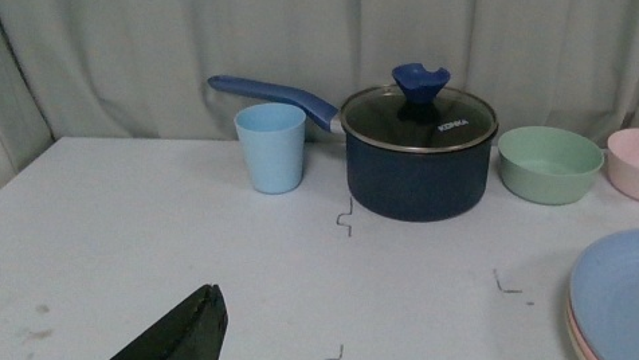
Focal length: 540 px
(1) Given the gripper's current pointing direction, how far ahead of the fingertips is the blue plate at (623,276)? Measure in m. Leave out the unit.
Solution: 0.286
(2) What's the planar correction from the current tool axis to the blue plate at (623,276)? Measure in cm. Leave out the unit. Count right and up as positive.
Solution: [20.3, -24.1]
